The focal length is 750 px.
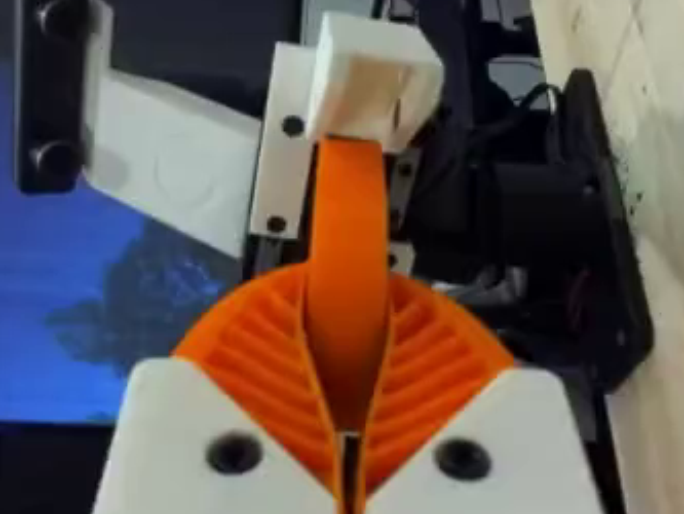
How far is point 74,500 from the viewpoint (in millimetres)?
1741

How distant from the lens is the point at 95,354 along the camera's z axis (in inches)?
93.70

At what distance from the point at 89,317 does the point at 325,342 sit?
2.44m

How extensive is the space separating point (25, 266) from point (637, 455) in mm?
2419

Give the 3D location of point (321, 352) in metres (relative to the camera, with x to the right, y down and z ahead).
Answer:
(-0.004, 0.018, 0.142)

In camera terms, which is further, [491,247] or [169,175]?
[491,247]

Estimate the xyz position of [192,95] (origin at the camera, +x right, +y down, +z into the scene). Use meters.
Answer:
(-0.066, -0.071, 0.329)

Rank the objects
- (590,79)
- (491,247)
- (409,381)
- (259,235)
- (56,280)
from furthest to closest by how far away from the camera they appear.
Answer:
(56,280)
(590,79)
(491,247)
(259,235)
(409,381)

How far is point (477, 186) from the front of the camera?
429 mm

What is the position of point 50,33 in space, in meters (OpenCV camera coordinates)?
(-0.130, -0.100, 0.330)

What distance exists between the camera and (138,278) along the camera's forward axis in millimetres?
2512

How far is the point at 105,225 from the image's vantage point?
2593mm

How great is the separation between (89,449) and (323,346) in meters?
1.82

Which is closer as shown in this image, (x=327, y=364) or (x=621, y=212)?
(x=327, y=364)

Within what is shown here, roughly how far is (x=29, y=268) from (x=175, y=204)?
2376 mm

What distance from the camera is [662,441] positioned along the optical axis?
0.38 meters

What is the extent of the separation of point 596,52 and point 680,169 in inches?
5.98

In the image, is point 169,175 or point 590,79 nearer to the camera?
point 169,175

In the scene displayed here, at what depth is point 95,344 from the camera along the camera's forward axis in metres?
2.39

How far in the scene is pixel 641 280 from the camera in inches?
16.17

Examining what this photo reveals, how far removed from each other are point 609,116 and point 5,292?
2.36m

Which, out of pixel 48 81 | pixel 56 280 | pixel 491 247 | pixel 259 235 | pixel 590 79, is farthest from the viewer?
pixel 56 280

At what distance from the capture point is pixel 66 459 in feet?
5.86
